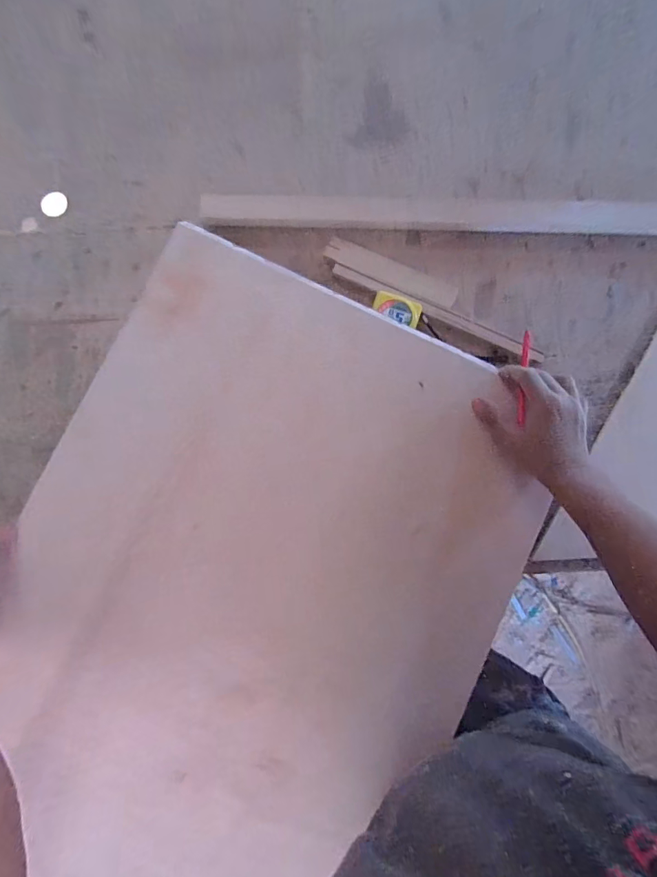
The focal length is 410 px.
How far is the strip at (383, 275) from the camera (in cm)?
60.1
